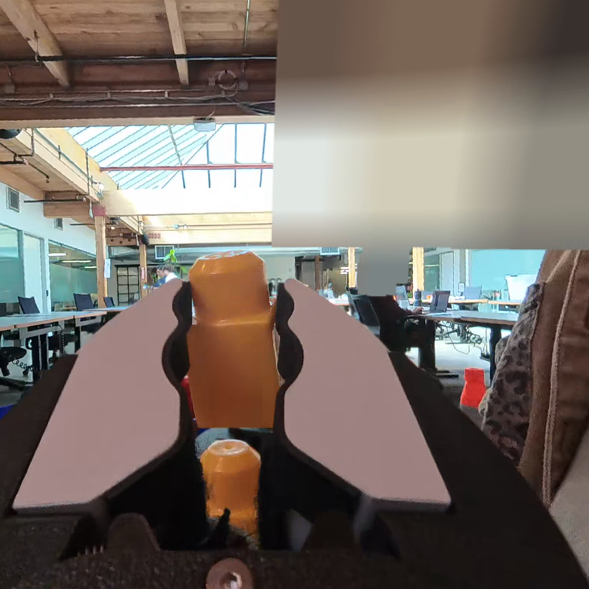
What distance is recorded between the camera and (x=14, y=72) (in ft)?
12.609

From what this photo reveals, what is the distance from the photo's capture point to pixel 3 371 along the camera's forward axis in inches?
131.16

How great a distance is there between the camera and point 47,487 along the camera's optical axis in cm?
5.8

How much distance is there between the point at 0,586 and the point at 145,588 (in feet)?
0.068

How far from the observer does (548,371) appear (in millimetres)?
279

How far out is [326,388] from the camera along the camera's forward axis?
8.5cm

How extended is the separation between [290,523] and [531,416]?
193 millimetres

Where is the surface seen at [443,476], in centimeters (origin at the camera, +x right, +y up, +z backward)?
(2.4, -3.1, -7.0)

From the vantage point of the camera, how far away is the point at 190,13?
3.492 m

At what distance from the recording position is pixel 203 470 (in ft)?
0.510

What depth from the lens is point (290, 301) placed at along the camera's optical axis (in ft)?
0.373

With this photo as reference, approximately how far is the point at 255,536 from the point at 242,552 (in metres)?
0.111

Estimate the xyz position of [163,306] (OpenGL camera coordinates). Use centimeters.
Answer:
(-3.7, -0.4, -10.5)

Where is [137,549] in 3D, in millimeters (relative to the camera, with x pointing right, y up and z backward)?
(-23, -37, -52)

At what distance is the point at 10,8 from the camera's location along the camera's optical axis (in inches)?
110.68

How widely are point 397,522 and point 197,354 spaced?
8.4 centimetres
